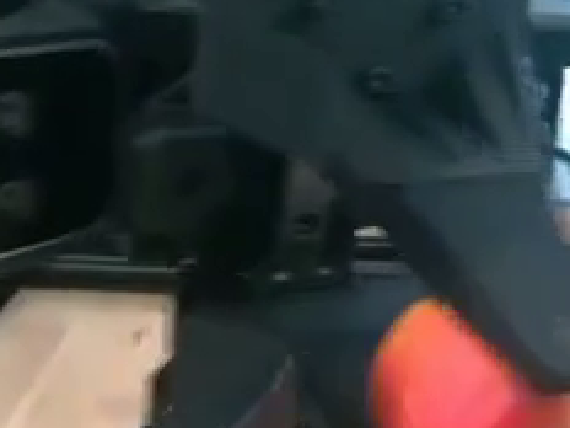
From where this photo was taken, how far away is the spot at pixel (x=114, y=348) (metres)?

~0.573 m

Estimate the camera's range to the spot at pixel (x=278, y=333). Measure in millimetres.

~158 mm

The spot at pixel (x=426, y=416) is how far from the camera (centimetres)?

~10.4 cm

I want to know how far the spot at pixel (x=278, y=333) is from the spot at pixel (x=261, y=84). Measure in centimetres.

~5.2 cm

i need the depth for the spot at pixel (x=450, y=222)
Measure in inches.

~4.4 in

